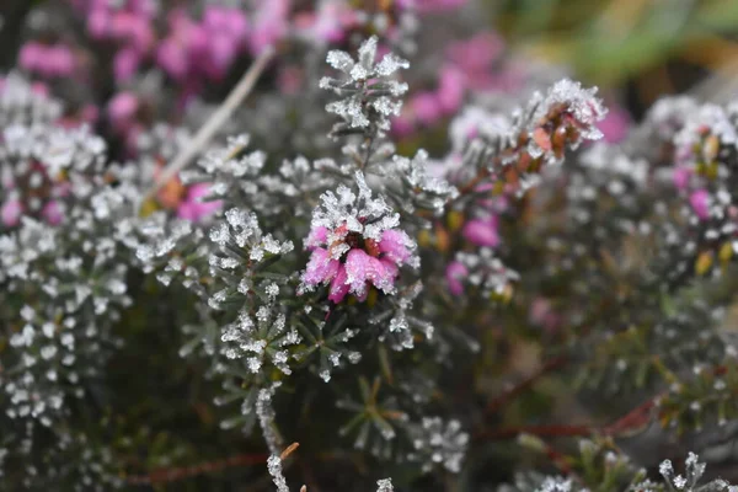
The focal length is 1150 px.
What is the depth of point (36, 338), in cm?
17.6
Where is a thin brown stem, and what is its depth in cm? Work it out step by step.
Location: (214, 121)
Endpoints: (144, 199), (274, 51)
Apparent size = √((274 − 144)² + (199 − 51)²) = 197 px
Real size ≈ 3.8 cm
Distance from the camera = focal length × real size / apparent size = 1150 × 3.8 / 197 = 22.2 cm
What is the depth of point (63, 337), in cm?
17.4
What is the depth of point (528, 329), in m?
0.220
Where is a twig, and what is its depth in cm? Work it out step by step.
Location: (581, 431)
Endpoints: (475, 438), (652, 416)
Apparent size = √((652 − 475)² + (438 − 416)²) = 178 px
Real size ≈ 2.9 cm
Distance from the camera = focal length × real size / apparent size = 1150 × 2.9 / 178 = 18.7 cm
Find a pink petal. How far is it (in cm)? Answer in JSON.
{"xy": [358, 269], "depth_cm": 15.0}
